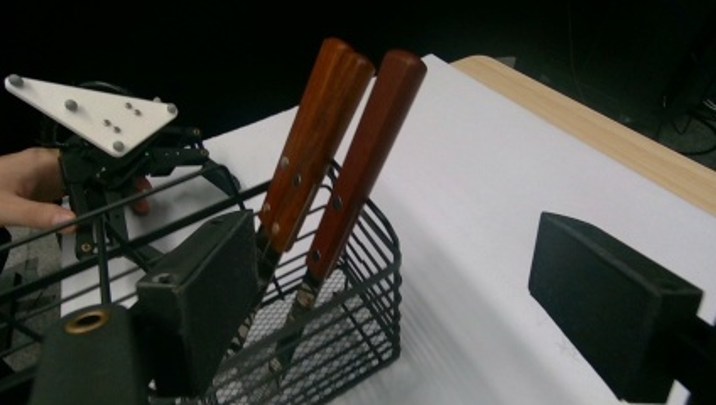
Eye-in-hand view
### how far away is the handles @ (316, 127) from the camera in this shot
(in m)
0.162

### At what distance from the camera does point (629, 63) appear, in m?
1.259

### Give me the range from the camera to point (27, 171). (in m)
0.280

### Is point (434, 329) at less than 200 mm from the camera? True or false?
False.

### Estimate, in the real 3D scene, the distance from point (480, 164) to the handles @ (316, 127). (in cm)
25.7

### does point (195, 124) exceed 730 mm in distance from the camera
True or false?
True.

